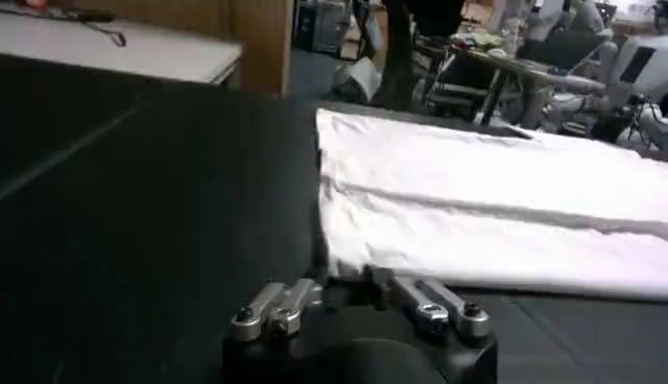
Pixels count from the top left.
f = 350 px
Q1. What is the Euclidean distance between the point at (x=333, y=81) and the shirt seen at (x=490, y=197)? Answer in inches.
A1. 159.7 in

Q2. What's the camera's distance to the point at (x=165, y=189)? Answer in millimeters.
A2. 301 mm

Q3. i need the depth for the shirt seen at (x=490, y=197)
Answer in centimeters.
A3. 34.9 cm

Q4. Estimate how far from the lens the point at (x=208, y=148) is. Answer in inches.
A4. 15.0 in

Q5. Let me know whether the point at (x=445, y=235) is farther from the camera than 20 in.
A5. Nope

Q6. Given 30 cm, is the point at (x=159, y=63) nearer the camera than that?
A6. Nope

